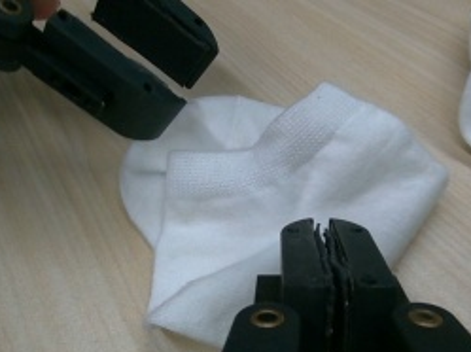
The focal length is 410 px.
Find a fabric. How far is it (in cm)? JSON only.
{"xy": [254, 165], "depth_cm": 12.2}
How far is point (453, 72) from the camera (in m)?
0.173
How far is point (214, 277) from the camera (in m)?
0.107
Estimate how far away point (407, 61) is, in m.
0.179
